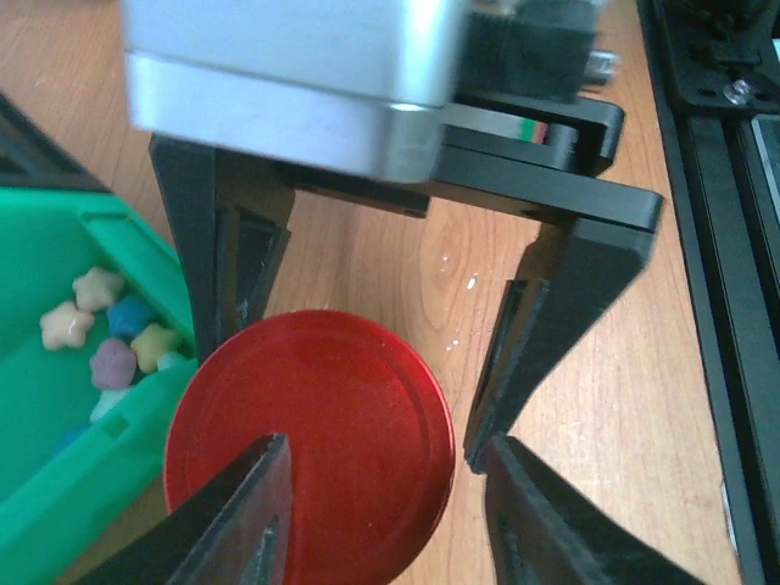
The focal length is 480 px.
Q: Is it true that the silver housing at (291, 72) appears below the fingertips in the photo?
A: No
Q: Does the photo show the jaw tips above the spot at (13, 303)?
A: No
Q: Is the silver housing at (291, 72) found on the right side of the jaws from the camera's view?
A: No
